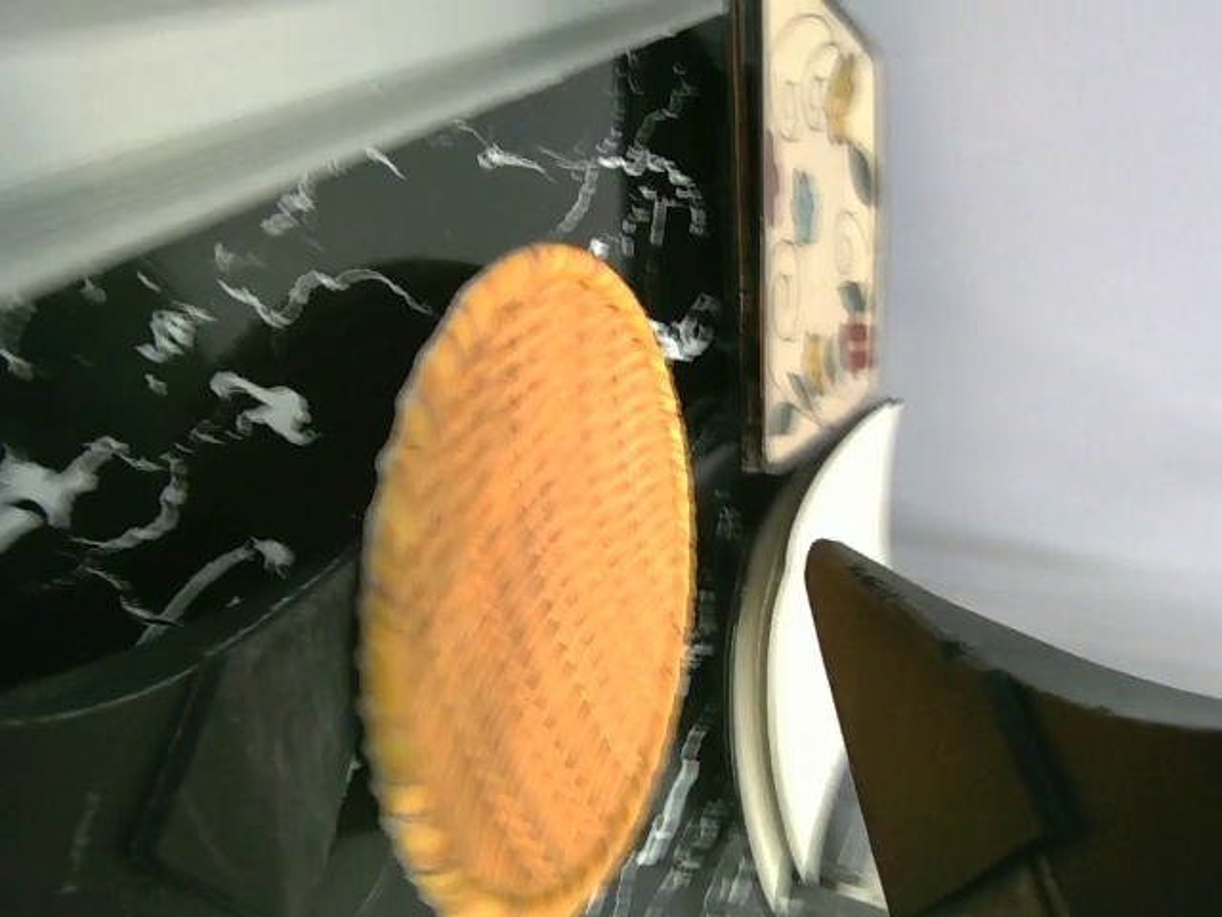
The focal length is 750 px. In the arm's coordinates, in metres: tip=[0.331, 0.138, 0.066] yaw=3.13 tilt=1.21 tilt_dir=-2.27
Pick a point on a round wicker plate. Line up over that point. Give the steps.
Round wicker plate: at (531, 553)
Spot straight below the gripper: (472, 545)
Gap right in the image ≈ 0.031 m
Gap up in the image ≈ -0.007 m
Image right, in the arm's axes = (cos(yaw), sin(yaw)) = (cos(3.13), sin(3.13)) = (-1.000, 0.012)
Image up, in the arm's axes = (-sin(yaw), cos(yaw)) = (-0.012, -1.000)
Move = gap right * image right + gap up * image up = 0.031 * (-1.000, 0.012) + (-0.007) * (-0.012, -1.000) = (-0.031, 0.007) m
Goal = tip + move = (0.331, 0.138) + (-0.031, 0.007) = (0.300, 0.145) m
Distance to move = sqrt((-0.031)^2 + 0.007^2) = 0.032 m
Lined up already (within 0.02 m)? 0.032 >= 0.02, so no
